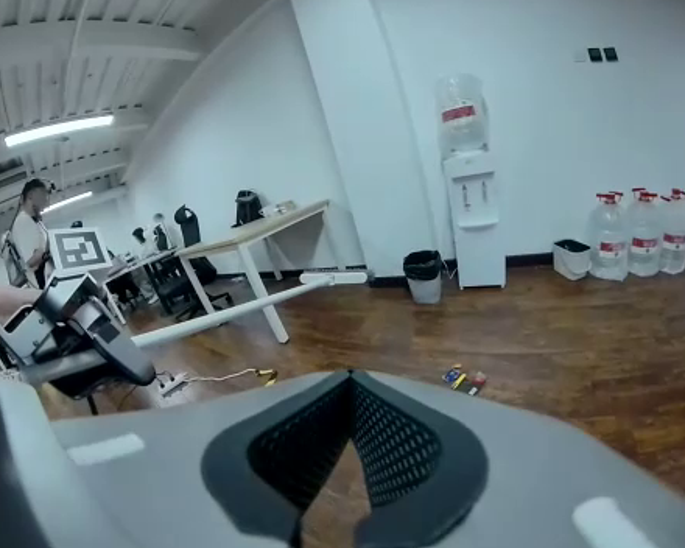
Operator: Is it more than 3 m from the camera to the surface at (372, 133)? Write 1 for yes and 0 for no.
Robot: 0
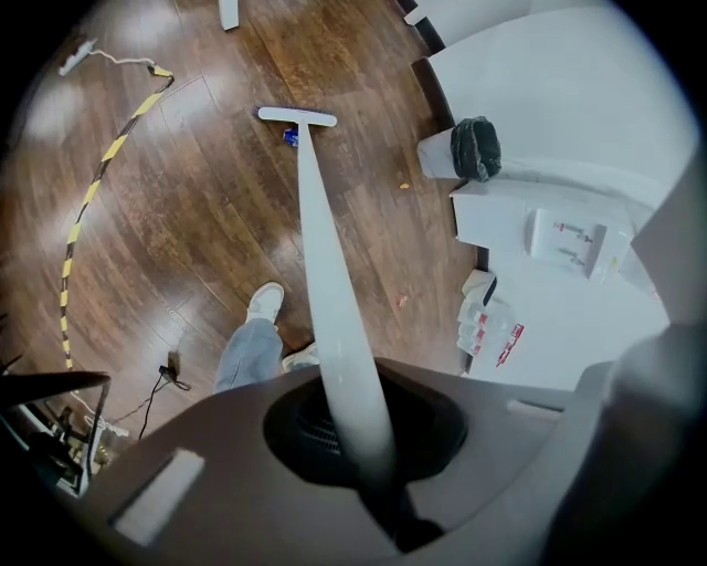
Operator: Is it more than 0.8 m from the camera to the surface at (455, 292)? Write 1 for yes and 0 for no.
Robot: 1
